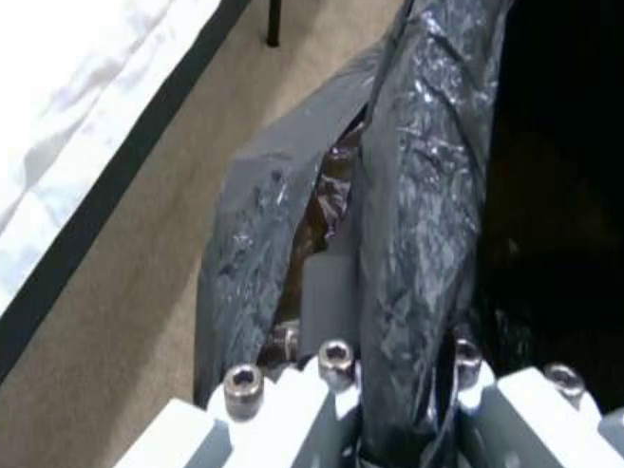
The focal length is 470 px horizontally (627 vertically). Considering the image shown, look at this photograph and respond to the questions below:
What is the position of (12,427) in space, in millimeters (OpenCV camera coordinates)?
(-339, 165, 532)

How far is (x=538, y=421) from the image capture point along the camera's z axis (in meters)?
0.072

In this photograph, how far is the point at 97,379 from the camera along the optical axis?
0.577 meters

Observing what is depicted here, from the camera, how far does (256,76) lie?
2.996 feet

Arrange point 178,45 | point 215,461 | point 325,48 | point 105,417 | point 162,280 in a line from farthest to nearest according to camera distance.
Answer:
point 325,48 → point 162,280 → point 105,417 → point 178,45 → point 215,461

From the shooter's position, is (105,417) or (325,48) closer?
(105,417)

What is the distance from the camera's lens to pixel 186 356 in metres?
0.611

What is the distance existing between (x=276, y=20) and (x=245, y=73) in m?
0.111

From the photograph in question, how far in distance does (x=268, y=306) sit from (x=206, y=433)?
0.037 metres

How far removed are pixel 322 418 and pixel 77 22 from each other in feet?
0.788

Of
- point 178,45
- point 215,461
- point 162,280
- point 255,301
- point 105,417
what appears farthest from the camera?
point 162,280

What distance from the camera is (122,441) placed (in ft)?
1.787

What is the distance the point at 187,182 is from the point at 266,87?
23.8cm

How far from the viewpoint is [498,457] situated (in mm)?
81

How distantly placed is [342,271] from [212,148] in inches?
28.53

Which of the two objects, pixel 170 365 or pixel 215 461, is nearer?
pixel 215 461

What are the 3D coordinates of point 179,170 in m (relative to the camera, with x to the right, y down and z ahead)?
(-0.216, -0.078, 0.765)

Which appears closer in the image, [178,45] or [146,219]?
[178,45]

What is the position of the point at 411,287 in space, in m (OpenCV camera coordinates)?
(0.020, 0.008, 0.091)

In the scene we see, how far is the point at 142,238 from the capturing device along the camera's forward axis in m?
0.690

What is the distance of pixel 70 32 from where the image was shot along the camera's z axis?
0.250m

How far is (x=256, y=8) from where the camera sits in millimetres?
1020

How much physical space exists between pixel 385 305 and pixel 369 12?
42.93 inches
